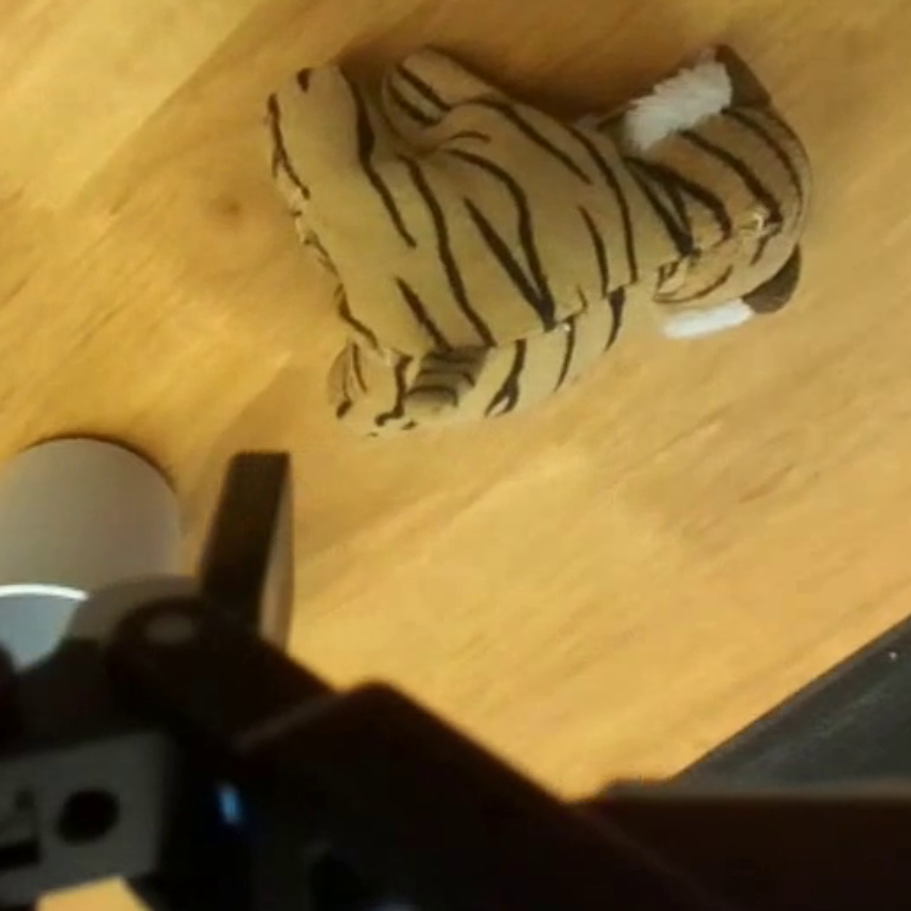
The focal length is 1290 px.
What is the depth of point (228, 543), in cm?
13.2
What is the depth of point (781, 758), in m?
1.525
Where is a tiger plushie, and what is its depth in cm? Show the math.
Location: (494, 215)
Edges: (315, 256), (810, 179)
Size in the image = √((810 - 315)² + (256 - 179)²) = 501 px
Actual size ≈ 11.6 cm
Depth = focal length · actual size / size in the image = 1290 · 11.6 / 501 = 29.9 cm
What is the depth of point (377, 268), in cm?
28.1
